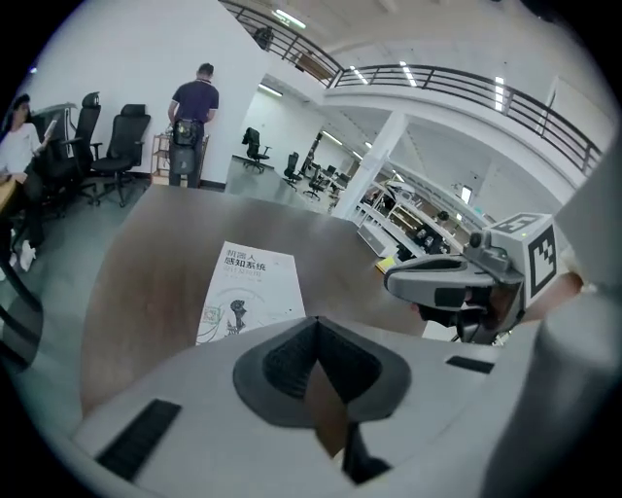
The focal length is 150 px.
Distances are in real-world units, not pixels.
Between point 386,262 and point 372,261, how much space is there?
0.296ft

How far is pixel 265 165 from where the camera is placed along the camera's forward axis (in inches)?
182.12

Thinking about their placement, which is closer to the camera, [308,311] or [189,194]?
[308,311]

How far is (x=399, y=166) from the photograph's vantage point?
187.9 cm

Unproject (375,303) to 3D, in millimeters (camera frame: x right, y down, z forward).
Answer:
(209, 189, 449)

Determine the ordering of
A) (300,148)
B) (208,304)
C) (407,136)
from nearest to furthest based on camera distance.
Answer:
(208,304), (407,136), (300,148)

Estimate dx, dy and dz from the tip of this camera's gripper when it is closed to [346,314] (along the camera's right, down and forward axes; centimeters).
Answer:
(8.1, 12.4, 25.1)

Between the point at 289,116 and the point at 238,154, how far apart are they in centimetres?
207.7

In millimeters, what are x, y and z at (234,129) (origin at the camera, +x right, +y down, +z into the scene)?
(-1180, -1776, 1717)

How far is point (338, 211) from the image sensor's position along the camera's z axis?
268.6 cm

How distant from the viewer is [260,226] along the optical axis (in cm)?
49.1

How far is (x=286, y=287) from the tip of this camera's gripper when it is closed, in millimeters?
246

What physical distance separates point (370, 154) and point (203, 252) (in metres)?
2.680

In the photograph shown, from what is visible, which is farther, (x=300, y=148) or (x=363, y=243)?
(x=300, y=148)

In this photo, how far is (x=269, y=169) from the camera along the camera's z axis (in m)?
4.871

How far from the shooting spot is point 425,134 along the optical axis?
85.06 inches

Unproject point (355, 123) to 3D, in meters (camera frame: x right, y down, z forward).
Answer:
(1.328, -3.888, 3.699)

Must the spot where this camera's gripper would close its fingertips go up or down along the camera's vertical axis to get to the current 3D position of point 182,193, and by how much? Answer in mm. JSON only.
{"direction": "up", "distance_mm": 250}

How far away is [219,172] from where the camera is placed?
6.594ft

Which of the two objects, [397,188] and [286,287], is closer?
[286,287]

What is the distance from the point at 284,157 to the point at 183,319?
225.69 inches

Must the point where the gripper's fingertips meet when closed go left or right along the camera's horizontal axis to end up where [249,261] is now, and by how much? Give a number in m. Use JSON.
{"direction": "left", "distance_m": 0.164}

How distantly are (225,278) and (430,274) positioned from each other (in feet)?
1.097

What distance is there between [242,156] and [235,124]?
9.135 ft

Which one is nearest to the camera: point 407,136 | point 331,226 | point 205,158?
point 331,226

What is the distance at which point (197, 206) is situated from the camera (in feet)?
1.320

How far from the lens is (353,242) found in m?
0.783
